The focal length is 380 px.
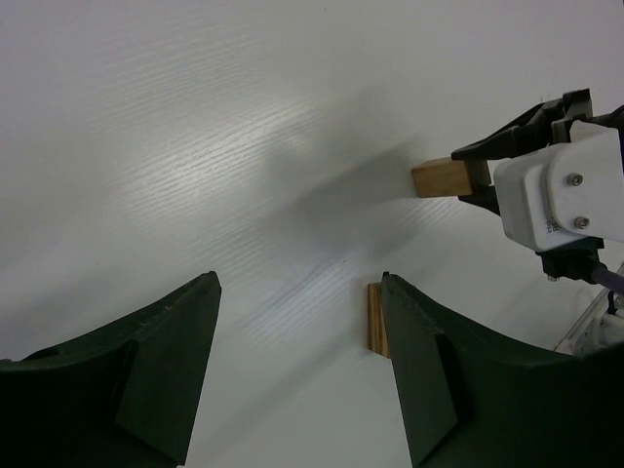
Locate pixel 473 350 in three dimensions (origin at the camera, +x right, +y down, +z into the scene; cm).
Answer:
(3.0, 2.2, 7.3)

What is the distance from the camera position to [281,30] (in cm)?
28.1

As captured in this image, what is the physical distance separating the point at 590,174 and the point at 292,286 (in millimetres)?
202

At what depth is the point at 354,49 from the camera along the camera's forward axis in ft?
1.038

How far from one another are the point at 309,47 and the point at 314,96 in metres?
0.037

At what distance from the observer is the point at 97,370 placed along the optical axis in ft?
0.218

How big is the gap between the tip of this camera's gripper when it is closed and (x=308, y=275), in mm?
154

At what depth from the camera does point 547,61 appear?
0.469 meters

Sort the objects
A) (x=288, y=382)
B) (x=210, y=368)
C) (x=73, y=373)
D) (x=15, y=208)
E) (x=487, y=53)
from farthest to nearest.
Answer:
(x=487, y=53) > (x=288, y=382) > (x=210, y=368) > (x=15, y=208) > (x=73, y=373)

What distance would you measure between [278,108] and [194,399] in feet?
0.720

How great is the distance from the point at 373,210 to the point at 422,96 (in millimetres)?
123

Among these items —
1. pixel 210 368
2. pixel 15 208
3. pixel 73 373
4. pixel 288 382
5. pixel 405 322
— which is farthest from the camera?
pixel 288 382

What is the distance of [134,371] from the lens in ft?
0.262

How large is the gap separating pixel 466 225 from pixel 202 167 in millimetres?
280

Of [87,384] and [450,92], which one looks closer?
[87,384]

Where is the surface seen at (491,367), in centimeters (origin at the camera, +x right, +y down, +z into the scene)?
(2.7, 2.0, 5.8)

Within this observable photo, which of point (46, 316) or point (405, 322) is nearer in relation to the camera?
point (405, 322)

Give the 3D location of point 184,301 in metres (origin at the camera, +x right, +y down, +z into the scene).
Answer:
(-0.038, 0.020, 0.111)

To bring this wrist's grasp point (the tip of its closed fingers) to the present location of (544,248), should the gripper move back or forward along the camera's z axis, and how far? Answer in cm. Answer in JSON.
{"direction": "forward", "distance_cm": 2.0}

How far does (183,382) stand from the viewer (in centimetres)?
10.9

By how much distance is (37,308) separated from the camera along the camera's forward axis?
8.31 inches

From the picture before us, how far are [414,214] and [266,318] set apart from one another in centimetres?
17.2

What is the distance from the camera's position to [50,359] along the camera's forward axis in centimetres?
6.9

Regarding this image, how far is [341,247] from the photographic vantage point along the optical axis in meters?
0.319

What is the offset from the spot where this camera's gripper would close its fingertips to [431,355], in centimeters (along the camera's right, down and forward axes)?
(3.3, 0.9, -6.3)

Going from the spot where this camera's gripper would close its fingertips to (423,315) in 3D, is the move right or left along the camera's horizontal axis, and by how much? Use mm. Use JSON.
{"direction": "right", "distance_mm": 34}

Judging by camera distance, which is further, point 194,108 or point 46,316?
point 194,108
